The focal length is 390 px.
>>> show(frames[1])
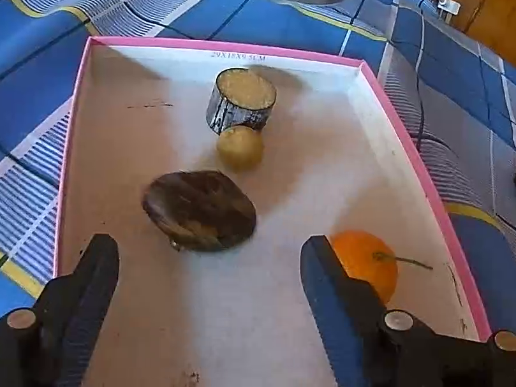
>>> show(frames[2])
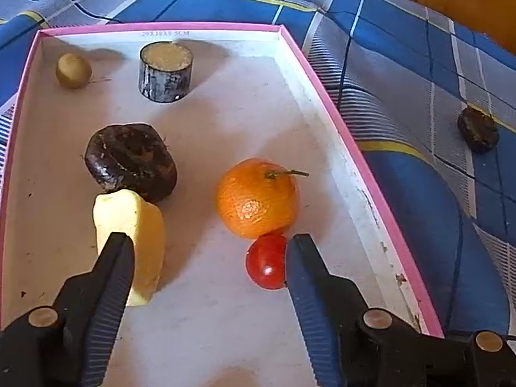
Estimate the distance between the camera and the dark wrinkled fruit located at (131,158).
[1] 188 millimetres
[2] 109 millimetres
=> [1] 188 millimetres
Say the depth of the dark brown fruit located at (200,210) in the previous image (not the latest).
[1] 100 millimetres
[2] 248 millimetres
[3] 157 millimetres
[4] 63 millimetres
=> [3] 157 millimetres
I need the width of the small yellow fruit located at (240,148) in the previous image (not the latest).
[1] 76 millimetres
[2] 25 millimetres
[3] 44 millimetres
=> [2] 25 millimetres
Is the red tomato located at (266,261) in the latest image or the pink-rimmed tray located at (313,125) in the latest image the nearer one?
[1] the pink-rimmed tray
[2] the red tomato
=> [2] the red tomato
